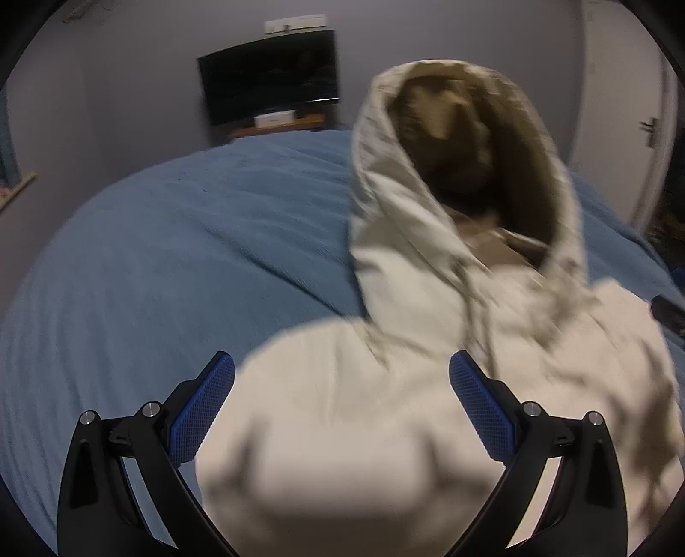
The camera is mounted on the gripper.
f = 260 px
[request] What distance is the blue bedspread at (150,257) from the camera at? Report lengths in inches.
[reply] Roughly 12.8 inches
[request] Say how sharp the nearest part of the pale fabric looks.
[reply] Blurry
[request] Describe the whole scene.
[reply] A pale hooded garment is spread over a blue-covered surface, with two black gripper fingers reaching in from the bottom. Behind it are a plain wall with a dark screen and a white door on the right.
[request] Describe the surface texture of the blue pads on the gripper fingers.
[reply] The pads are covered in a fine, regular grid of tiny bumps or dots.
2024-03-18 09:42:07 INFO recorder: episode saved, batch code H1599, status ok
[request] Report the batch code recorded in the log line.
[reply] H1599
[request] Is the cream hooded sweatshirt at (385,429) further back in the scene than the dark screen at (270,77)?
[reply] Nope
